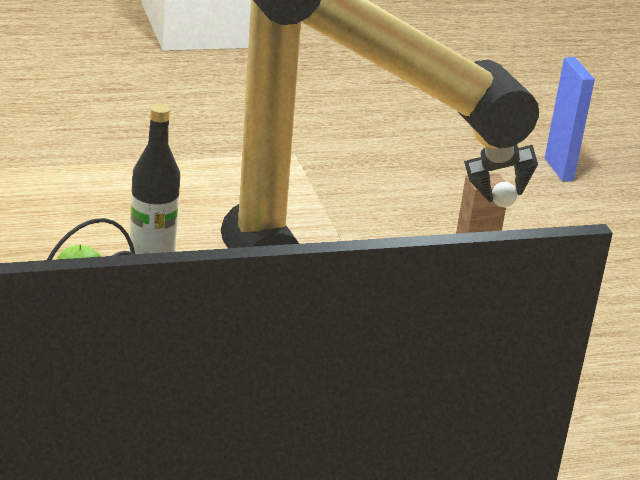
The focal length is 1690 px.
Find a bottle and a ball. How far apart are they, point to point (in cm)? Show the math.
Bottle: pixel (155, 190), depth ≈ 264.0 cm
Ball: pixel (504, 194), depth ≈ 279.2 cm
Gap across the image ≈ 56.3 cm
Depth gap = 279.2 - 264.0 = 15.2 cm
Total distance = √(gap across the image² + depth gap²) = √(56.3² + 15.2²) = 58.3 cm
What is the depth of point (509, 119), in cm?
252.9
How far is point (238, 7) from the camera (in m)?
5.173
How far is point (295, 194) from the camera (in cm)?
302.2
